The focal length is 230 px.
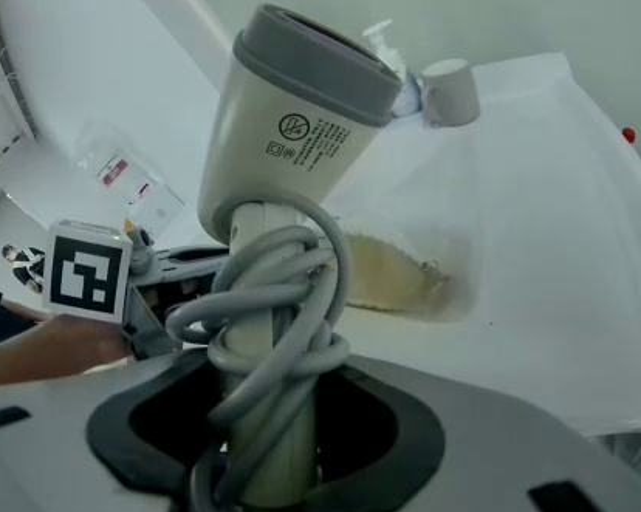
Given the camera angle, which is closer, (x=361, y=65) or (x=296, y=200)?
(x=361, y=65)

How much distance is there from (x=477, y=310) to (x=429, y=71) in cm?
35.2

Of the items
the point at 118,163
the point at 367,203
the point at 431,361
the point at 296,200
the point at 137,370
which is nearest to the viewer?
the point at 137,370

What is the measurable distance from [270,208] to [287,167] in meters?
0.020

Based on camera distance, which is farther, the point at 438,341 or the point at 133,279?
the point at 438,341

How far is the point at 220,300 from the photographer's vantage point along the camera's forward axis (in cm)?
8.0

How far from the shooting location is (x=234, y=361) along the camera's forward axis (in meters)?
0.077

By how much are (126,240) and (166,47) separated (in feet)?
2.365

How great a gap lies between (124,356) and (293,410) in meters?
0.187

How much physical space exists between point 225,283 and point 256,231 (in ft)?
0.087

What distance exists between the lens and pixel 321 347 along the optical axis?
0.087 m

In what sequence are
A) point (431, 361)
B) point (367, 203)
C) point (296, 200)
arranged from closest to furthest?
point (296, 200)
point (431, 361)
point (367, 203)

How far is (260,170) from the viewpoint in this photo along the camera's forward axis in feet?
0.317

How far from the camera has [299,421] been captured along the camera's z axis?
0.080m

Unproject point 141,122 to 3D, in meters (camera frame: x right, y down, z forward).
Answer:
(-0.781, -0.604, 0.755)

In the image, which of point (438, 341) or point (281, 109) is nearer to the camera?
point (281, 109)

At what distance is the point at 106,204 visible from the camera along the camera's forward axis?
1037 millimetres

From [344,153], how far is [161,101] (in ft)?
3.044

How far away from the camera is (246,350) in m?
0.081

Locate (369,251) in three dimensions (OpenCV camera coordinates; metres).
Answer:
(0.054, -0.005, 0.263)

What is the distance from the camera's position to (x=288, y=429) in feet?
0.253

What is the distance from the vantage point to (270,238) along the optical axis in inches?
3.63

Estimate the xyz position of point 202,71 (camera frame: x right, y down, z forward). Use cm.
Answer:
(-30.9, -52.0, 48.4)
